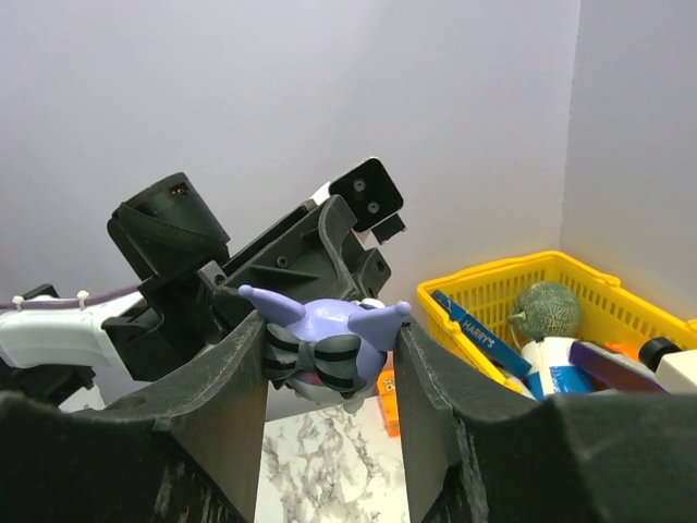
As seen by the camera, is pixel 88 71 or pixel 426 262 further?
pixel 426 262

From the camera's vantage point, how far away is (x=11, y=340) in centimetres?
40.6

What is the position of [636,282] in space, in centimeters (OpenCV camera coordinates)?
(48.2, 3.2, 71.5)

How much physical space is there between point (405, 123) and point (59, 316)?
0.558 meters

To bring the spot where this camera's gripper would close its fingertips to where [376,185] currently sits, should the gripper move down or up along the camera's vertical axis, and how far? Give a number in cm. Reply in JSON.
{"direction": "up", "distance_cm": 7.3}

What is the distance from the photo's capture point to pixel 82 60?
587mm

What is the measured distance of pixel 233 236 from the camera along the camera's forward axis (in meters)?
0.730

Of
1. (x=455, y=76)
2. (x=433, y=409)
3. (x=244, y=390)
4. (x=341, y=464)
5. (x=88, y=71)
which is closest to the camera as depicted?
(x=433, y=409)

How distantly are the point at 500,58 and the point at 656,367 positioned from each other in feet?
1.871

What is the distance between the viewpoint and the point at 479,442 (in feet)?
0.166

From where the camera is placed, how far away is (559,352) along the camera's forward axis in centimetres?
74.4

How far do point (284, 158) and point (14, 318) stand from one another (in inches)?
16.70

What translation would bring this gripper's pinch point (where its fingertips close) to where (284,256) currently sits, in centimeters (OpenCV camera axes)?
(-3.0, -2.4, 8.2)

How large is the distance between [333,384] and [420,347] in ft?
0.124

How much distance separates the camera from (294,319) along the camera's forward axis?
135 mm

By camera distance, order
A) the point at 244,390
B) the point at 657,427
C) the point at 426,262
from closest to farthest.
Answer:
the point at 657,427 < the point at 244,390 < the point at 426,262

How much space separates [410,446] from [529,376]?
2.418ft

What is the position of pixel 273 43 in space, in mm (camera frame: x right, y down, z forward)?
(-113, -323, 621)

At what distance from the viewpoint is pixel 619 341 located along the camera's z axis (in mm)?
727

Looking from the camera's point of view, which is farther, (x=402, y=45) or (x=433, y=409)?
(x=402, y=45)

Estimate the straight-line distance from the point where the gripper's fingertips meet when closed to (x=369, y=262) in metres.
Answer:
0.114

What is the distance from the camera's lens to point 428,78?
68.7cm

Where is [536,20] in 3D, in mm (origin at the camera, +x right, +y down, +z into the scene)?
(300, -395, 685)

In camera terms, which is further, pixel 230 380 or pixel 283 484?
pixel 283 484

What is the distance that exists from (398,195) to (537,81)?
0.584 m

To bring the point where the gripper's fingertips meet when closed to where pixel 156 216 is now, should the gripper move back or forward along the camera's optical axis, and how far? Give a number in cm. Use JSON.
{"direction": "forward", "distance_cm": 12.9}

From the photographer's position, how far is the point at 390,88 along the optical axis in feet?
2.235
